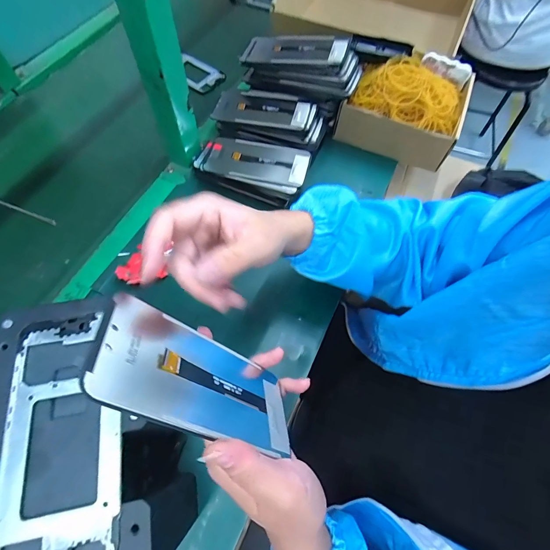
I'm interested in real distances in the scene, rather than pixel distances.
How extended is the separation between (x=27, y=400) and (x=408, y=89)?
0.601m

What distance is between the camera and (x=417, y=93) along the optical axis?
49.7cm

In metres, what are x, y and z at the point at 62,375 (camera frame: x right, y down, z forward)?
(-0.155, 0.073, 0.233)

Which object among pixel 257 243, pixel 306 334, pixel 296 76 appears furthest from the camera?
pixel 296 76

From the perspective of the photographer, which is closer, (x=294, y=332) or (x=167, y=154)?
(x=294, y=332)

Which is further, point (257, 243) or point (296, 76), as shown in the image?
point (296, 76)

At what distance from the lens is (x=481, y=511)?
202 mm

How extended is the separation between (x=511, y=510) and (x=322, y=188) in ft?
0.982

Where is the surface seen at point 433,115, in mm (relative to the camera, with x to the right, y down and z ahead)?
(252, -253, 508)

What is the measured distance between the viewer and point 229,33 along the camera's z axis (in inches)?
35.86

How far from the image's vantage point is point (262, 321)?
436 millimetres

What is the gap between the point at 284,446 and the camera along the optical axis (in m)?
0.234

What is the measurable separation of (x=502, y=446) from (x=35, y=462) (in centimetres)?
30.5

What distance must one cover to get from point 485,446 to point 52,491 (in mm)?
286

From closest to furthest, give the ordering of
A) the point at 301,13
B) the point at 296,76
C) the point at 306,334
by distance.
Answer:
the point at 306,334
the point at 296,76
the point at 301,13

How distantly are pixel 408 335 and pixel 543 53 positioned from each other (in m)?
1.538

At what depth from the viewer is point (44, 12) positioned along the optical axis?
2.167 feet

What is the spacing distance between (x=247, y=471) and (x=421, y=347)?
0.223 metres

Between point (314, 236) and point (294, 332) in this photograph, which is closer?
point (314, 236)

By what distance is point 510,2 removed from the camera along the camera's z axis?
3.679ft

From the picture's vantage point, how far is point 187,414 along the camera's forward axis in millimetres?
184

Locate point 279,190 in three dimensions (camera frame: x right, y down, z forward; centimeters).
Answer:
(0.6, -12.5, 47.4)

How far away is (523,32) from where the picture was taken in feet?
3.799
